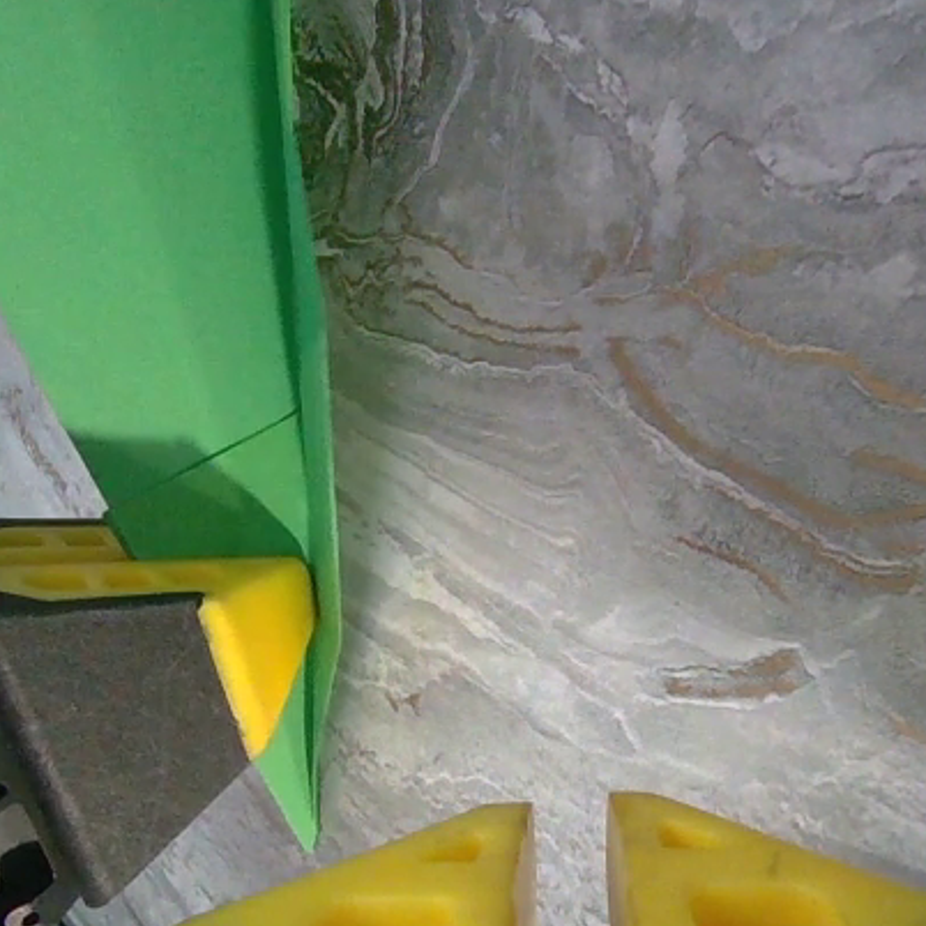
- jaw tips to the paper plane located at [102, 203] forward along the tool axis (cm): 8.0
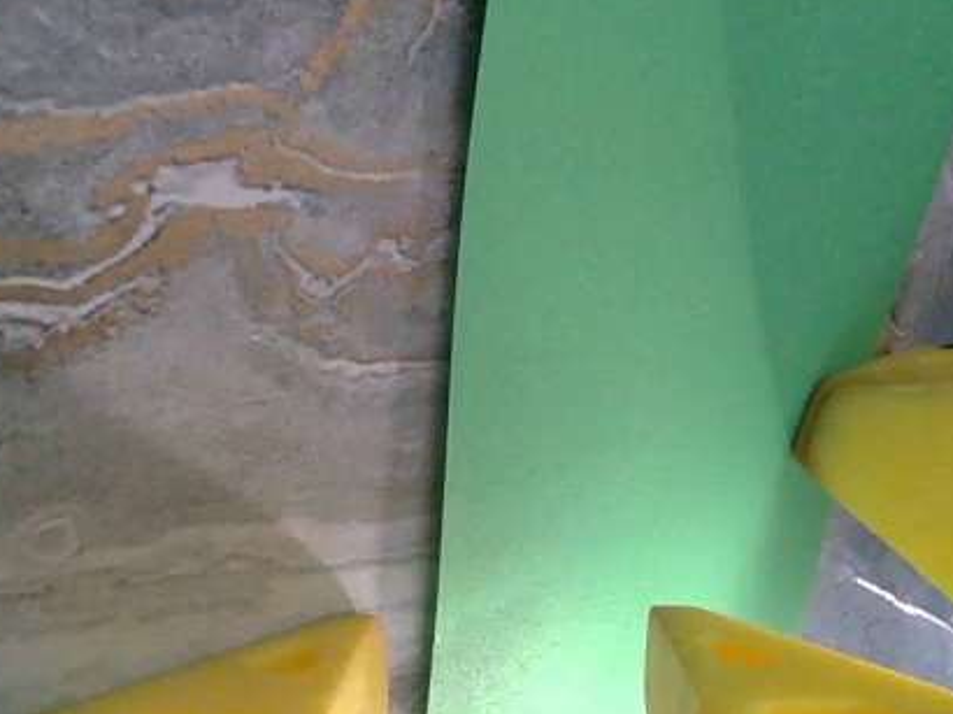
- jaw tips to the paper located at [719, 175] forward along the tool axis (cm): 3.4
